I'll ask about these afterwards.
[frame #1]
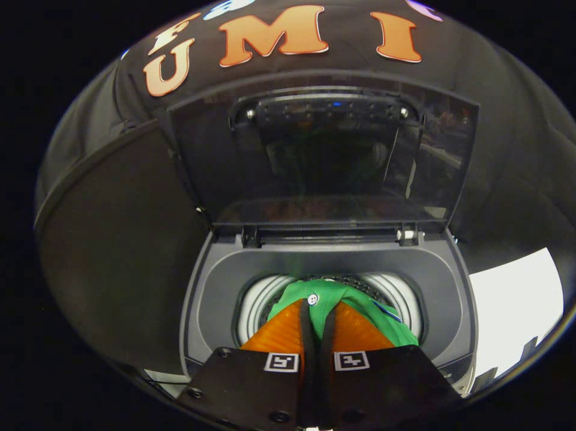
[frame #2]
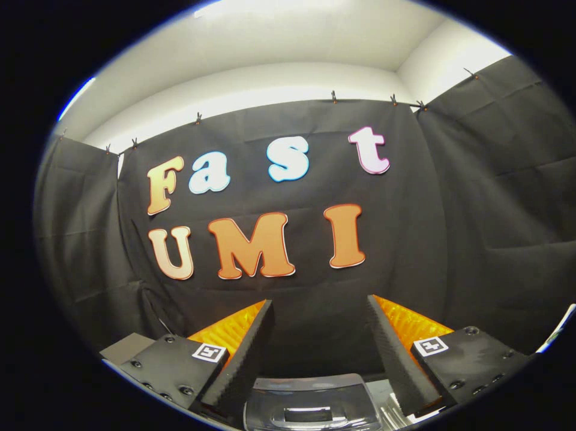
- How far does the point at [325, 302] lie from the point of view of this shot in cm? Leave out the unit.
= 83.9
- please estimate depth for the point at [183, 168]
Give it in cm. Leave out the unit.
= 101.6
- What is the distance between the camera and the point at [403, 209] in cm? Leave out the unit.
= 85.0
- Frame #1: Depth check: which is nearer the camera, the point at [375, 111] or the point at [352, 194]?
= point at [375, 111]
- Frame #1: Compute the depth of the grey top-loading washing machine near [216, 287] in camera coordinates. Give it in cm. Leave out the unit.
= 24.5
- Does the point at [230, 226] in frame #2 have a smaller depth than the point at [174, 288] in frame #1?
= no
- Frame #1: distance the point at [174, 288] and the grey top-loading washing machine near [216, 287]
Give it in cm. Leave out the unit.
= 7.5
